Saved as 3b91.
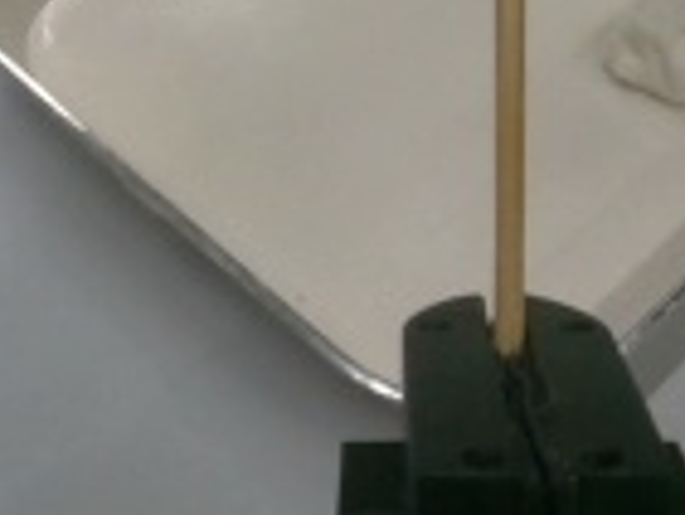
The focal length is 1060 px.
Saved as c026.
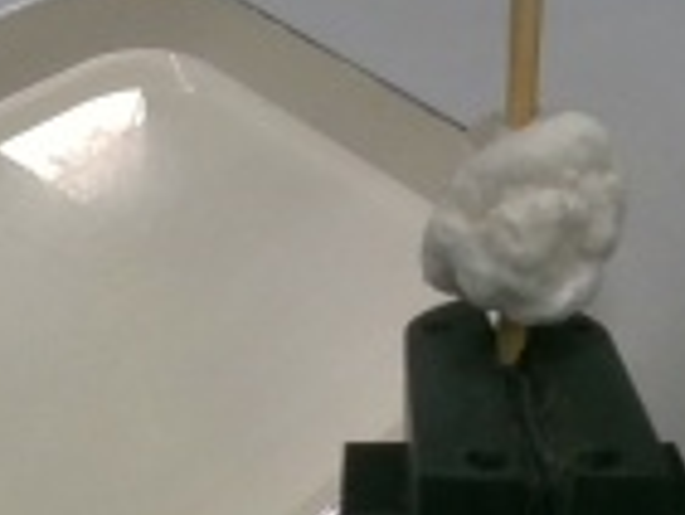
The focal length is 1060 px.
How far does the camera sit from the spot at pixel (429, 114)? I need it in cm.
About 23.3 cm.

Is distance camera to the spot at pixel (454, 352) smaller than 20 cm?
Yes.

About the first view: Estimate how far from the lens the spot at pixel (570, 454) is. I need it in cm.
About 7.8 cm.

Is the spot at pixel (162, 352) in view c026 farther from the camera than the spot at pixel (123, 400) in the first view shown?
Yes.

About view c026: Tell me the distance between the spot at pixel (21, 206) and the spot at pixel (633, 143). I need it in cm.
About 14.6 cm.

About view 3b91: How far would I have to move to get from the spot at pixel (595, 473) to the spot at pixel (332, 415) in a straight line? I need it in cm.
About 10.1 cm.

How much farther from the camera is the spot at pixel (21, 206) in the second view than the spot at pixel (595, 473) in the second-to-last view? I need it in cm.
15.6 cm.

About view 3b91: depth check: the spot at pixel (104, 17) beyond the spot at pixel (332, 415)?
Yes.

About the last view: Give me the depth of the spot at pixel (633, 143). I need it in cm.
About 26.3 cm.

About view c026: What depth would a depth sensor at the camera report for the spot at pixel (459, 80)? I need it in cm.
About 27.8 cm.

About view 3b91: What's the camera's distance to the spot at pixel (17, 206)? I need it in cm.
About 20.0 cm.

